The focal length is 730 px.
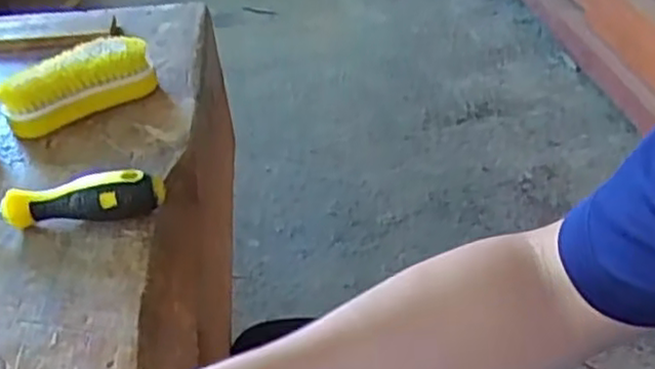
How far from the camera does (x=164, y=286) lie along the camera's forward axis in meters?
0.473

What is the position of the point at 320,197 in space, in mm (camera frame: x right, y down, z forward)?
(-16, 31, 1565)

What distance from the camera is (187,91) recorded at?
631mm

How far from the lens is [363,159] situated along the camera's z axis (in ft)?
5.332

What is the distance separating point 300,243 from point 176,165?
35.80 inches

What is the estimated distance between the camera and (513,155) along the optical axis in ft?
5.201

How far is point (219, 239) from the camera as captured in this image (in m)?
0.666

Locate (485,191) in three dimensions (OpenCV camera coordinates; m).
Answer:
(0.329, 0.017, 1.528)

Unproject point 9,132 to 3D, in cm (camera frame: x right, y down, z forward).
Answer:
(-25.3, -4.0, 58.7)

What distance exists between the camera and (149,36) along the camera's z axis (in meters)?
0.694

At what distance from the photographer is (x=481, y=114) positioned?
1.683 m

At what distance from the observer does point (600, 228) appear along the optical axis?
356 millimetres

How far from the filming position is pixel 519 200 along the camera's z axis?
4.928 feet
